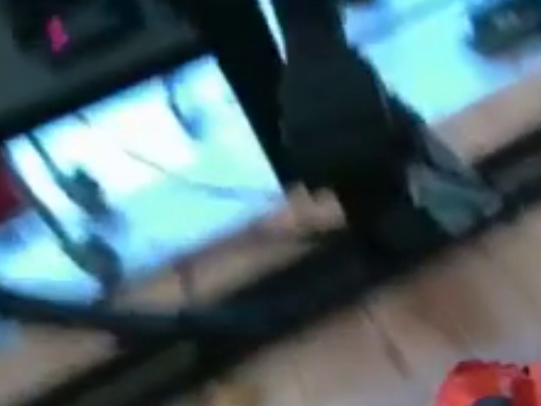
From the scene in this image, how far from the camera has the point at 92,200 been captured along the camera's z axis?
273.0cm

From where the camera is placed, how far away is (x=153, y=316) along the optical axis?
22.52 inches

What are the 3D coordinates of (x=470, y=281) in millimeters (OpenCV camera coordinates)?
(148, 57, 575)

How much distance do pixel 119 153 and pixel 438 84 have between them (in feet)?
3.762

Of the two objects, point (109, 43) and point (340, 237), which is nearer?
point (340, 237)

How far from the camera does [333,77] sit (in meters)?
0.532

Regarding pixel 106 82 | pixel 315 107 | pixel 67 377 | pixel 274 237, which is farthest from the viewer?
pixel 106 82

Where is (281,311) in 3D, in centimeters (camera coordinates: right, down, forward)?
(1.0, 8.0, 59.9)

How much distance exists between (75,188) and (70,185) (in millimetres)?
18

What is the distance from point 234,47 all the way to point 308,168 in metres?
0.505

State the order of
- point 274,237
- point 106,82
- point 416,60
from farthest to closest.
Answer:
point 416,60 > point 106,82 > point 274,237

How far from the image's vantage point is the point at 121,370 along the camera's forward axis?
0.631m

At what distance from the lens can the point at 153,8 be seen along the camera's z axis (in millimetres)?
1099

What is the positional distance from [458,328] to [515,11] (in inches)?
95.54

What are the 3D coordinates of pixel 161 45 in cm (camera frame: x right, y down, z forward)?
(-12.1, -18.4, 103.0)

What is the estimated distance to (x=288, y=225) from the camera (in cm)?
72.3

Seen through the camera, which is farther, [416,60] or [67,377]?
[416,60]

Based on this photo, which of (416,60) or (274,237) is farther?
(416,60)

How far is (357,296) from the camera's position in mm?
606

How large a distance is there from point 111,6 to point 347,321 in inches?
27.29

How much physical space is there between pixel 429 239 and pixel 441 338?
8.6cm

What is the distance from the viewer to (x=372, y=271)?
606 mm

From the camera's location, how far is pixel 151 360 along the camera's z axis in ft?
2.058
